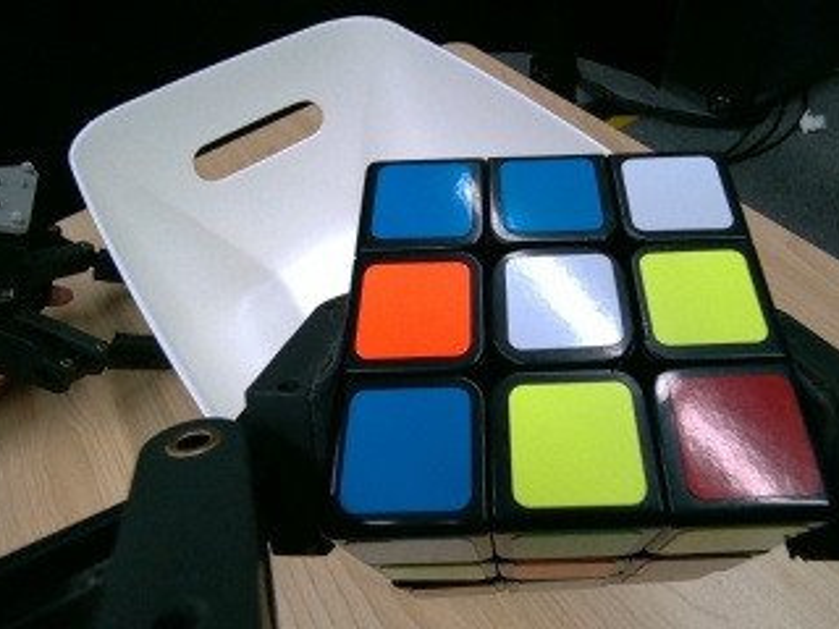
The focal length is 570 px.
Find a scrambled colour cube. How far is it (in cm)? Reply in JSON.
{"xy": [562, 349], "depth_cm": 7.6}
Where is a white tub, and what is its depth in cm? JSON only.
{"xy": [218, 250], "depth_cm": 36.3}
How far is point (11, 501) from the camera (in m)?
0.319
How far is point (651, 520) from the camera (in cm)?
6.5
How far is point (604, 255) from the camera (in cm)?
8.5
